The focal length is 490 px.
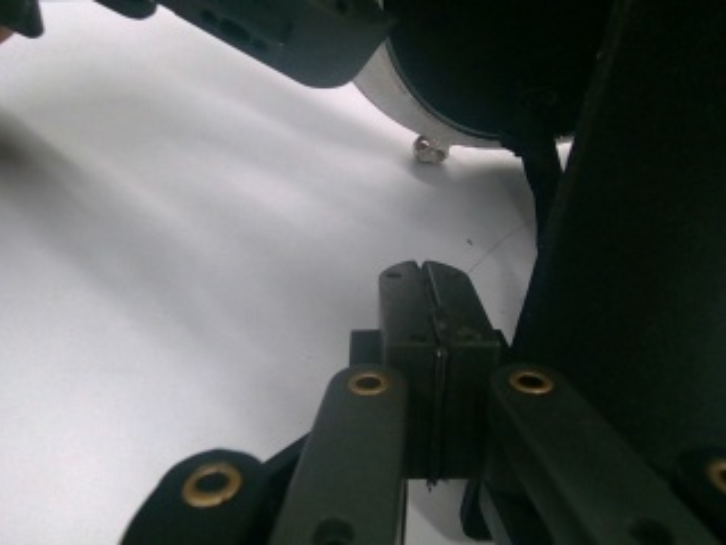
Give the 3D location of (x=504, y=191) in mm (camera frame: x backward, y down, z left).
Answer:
(-167, -27, -49)

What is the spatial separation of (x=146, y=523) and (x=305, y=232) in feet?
0.378

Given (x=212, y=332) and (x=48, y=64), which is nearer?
(x=212, y=332)

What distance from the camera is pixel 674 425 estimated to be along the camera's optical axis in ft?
0.270

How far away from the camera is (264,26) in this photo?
0.097 meters

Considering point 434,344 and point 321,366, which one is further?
point 321,366

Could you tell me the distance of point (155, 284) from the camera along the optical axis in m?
0.142

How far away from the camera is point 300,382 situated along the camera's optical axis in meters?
0.125

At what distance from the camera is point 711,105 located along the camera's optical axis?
0.092 metres

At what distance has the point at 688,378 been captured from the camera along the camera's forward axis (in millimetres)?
83

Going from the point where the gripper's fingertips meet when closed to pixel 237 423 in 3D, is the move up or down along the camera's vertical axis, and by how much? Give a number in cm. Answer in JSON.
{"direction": "down", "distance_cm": 3.0}

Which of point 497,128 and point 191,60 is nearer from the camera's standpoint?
point 497,128

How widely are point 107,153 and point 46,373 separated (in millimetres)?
84

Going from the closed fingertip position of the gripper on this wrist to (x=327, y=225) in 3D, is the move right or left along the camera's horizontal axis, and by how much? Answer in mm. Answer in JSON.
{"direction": "left", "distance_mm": 23}

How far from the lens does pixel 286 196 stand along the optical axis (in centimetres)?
16.4

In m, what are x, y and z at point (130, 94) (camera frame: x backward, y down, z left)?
(-0.196, -0.070, 0.091)

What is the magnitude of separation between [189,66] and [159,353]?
134 mm

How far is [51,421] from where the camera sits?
0.119 m

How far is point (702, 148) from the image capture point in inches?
3.63

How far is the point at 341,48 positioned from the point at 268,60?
0.055 ft

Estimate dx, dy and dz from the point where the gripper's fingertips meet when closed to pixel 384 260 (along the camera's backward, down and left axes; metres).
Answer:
(-0.037, -0.010, 0.006)

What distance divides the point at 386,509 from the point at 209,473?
0.063 ft

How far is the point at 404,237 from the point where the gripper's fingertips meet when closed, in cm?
4.6

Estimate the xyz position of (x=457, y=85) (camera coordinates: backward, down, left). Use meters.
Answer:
(-0.126, -0.048, -0.024)

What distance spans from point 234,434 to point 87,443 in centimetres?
3.4

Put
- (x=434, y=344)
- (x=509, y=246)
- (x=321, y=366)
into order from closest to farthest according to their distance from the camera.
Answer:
1. (x=434, y=344)
2. (x=321, y=366)
3. (x=509, y=246)

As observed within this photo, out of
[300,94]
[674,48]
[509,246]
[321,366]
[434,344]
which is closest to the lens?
[434,344]
